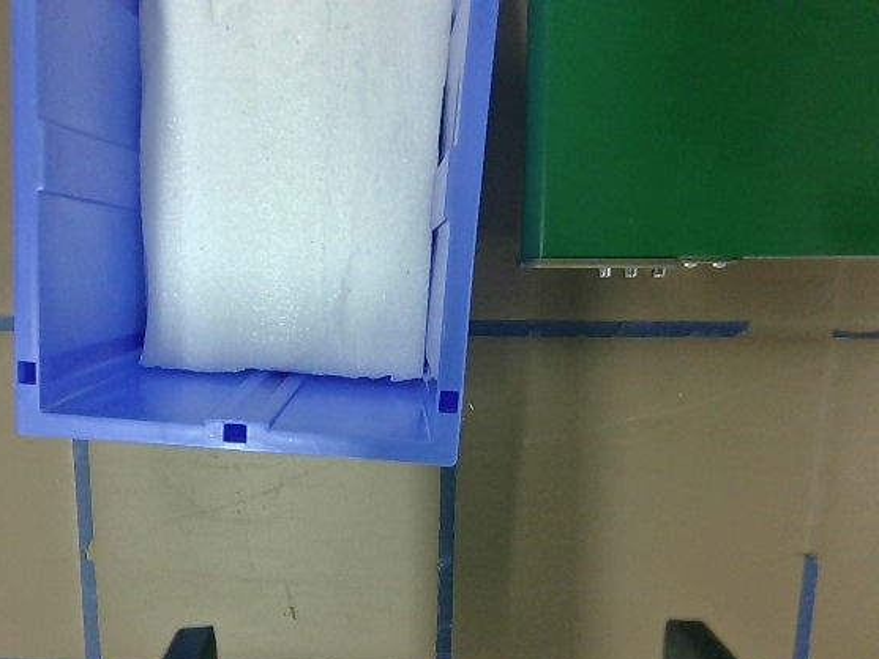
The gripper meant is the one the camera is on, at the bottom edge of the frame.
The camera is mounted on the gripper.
**Approach-axis distance from fingertips to the blue bin at (84,387), please. Round it.**
21 centimetres

**Say whether I should move up or down, in my camera's view, to point at the blue bin at (84,387).**
Up

**Tell me the sideways offset of the blue bin at (84,387) relative to the end effector. Round it.**
16 centimetres to the left

